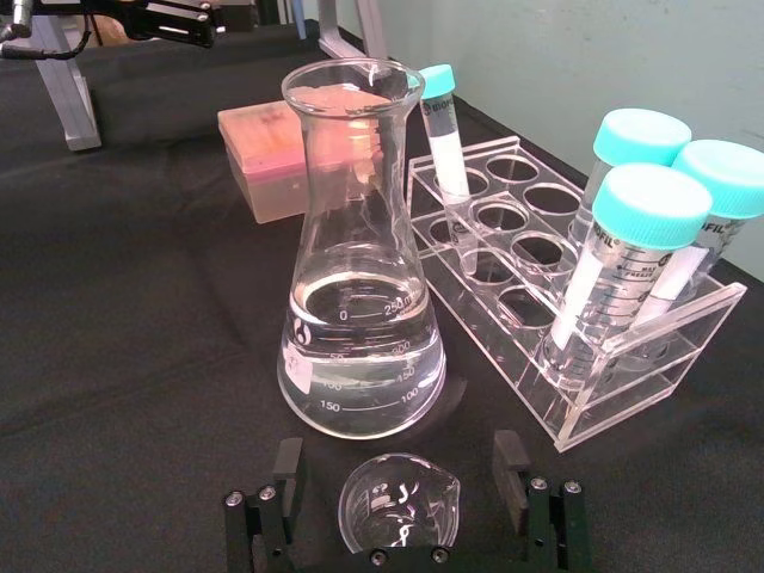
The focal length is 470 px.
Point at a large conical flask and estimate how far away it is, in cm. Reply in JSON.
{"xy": [359, 300], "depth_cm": 18.4}
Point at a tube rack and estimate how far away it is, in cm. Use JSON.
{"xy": [561, 300], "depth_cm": 20.1}
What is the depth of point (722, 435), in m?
0.226
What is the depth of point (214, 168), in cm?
40.3
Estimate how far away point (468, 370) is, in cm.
25.3
